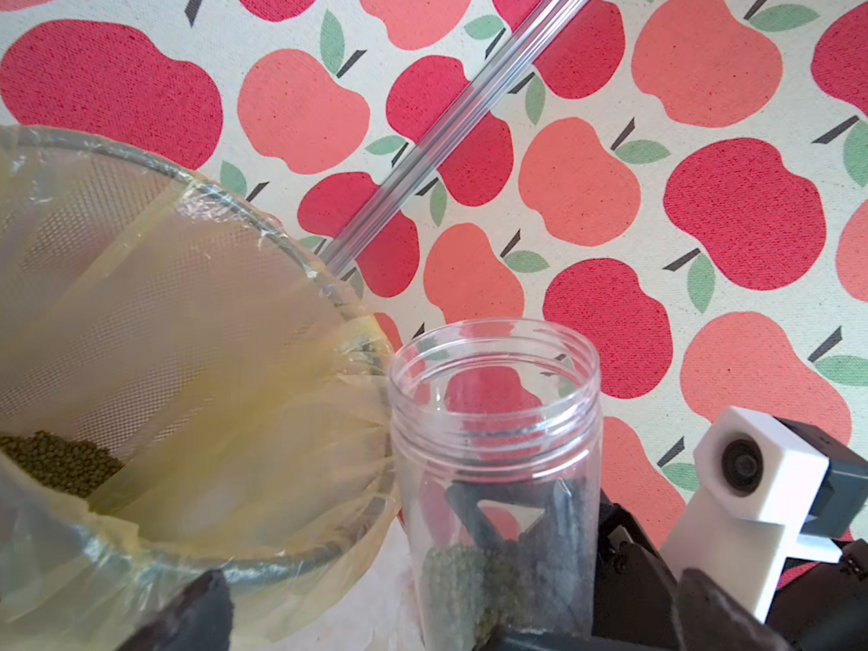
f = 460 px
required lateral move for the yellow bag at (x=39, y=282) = left
